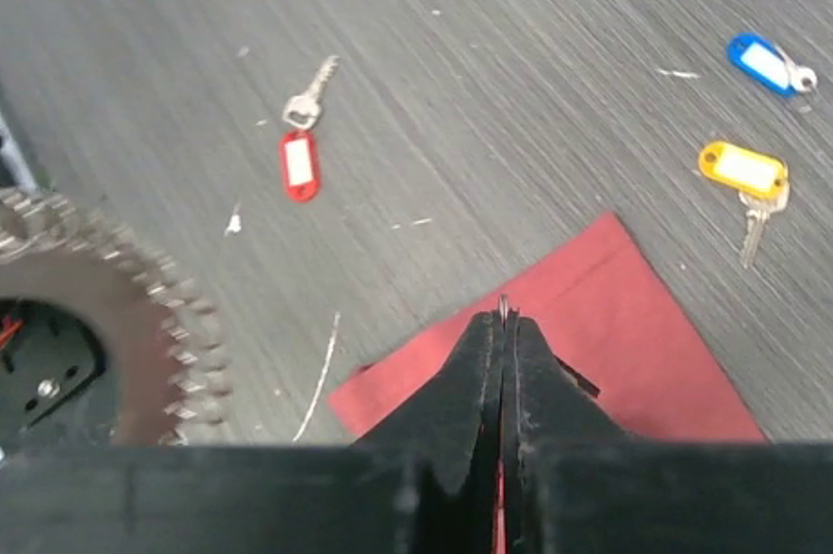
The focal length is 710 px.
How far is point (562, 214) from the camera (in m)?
0.412
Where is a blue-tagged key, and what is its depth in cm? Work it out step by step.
Location: (754, 55)
Opposite edges: (734, 40), (808, 91)
Size in pixels = sqrt((808 - 734)^2 + (91 - 40)^2) = 90 px
Physical size ≈ 5.1 cm
Distance from the camera = focal length * physical size / size in pixels = 710 * 5.1 / 90 = 40.2 cm
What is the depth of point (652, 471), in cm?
3.4
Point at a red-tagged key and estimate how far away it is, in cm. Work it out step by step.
Location: (299, 152)
Opposite edges: (296, 131), (304, 201)
Size in pixels = sqrt((304 - 296)^2 + (201 - 131)^2) = 70 px
Physical size ≈ 4.7 cm
Distance from the camera = focal length * physical size / size in pixels = 710 * 4.7 / 70 = 47.7 cm
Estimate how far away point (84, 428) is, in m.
0.449
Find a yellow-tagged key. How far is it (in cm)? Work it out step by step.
Location: (754, 172)
Opposite edges: (699, 155), (785, 184)
Size in pixels = sqrt((785 - 699)^2 + (184 - 155)^2) = 91 px
Physical size ≈ 4.9 cm
Distance from the camera = focal length * physical size / size in pixels = 710 * 4.9 / 91 = 38.2 cm
